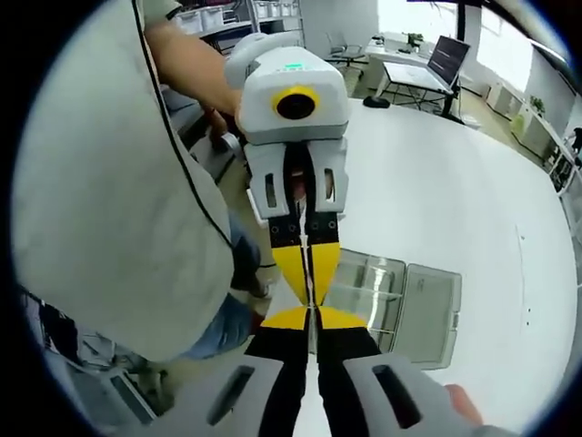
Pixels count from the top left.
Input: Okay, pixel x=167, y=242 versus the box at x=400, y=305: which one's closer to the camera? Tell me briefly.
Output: Pixel x=167, y=242 is closest.
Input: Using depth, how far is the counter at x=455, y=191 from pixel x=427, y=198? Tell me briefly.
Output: Around 3.9 inches.
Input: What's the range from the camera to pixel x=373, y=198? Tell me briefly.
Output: Around 14.9 inches.
